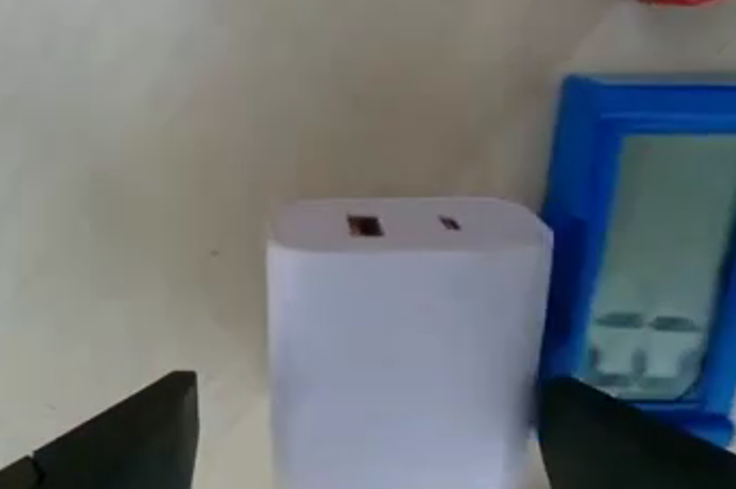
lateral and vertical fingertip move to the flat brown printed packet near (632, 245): Flat brown printed packet not found.
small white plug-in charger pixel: (404, 352)
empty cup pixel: No empty cup in view.
